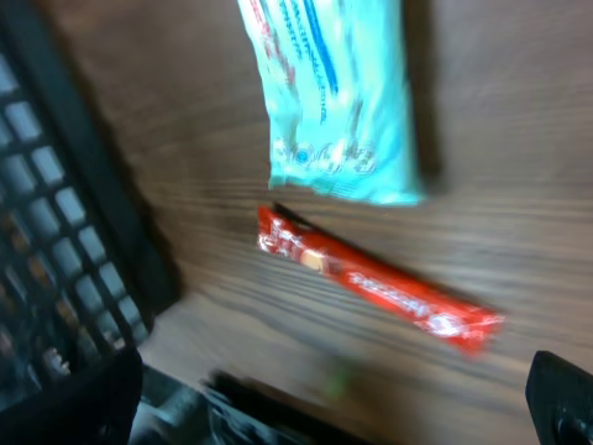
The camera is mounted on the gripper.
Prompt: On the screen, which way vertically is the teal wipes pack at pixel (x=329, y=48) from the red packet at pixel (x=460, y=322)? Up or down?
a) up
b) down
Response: a

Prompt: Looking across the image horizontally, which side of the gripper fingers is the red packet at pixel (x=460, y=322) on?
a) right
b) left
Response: a

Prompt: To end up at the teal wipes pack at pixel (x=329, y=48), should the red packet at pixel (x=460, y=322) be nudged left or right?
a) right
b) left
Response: b

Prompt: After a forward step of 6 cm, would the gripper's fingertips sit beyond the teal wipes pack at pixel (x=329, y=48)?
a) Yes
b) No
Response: b

